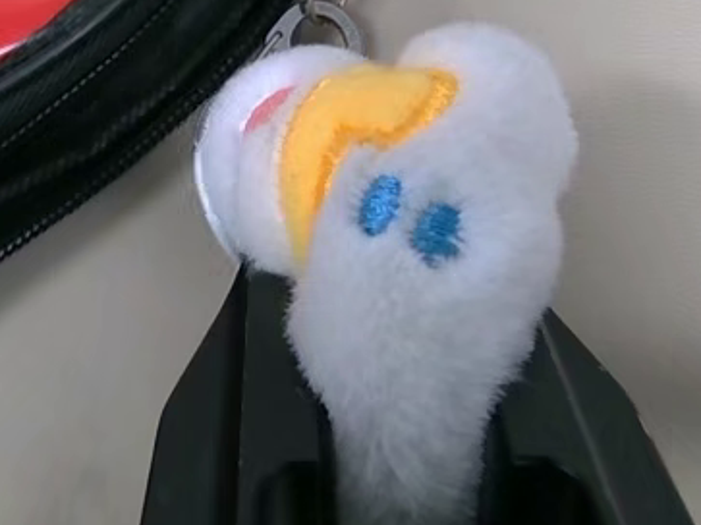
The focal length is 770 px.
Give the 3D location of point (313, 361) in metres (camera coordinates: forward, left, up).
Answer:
(0.067, 0.003, -0.009)

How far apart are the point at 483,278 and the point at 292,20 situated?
2.65 inches

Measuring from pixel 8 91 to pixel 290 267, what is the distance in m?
0.056

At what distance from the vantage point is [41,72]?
10.3cm

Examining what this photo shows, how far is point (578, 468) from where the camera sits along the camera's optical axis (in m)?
0.061

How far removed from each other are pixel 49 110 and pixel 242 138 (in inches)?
1.58

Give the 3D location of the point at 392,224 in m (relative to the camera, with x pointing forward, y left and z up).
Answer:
(0.063, -0.003, 0.003)

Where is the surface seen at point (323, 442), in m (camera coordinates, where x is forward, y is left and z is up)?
(0.064, 0.002, -0.015)

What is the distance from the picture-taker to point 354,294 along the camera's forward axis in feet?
0.211

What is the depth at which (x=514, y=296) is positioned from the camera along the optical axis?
65 mm

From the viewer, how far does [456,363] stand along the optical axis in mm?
64

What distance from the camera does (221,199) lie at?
0.087m

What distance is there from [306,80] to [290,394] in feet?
0.110

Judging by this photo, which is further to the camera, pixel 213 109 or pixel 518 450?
pixel 213 109

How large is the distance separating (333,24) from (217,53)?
1.9 cm

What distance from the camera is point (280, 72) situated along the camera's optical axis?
84 millimetres

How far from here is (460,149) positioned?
2.54 inches

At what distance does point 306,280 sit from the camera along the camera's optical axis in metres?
0.070

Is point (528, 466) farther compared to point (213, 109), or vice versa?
point (213, 109)
